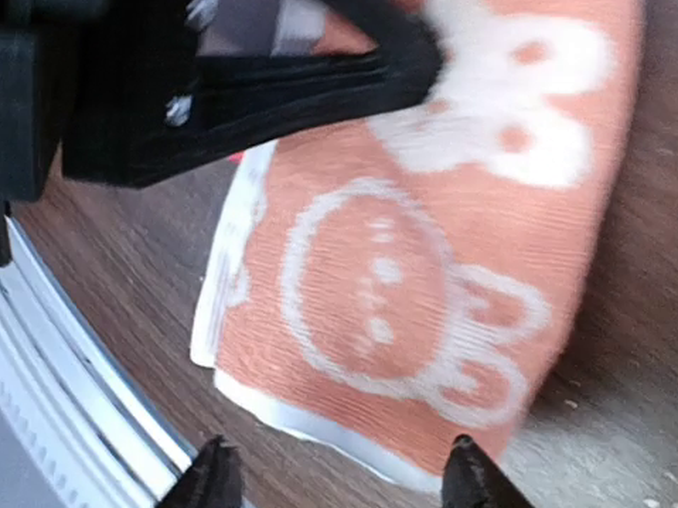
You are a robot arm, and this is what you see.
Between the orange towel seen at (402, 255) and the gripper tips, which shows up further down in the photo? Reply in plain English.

In the photo, the gripper tips appear further down.

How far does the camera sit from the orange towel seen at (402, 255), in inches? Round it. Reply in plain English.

The orange towel has a depth from the camera of 4 inches.

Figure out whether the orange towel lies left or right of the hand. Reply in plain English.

With the gripper as reference, the orange towel sits to the right.

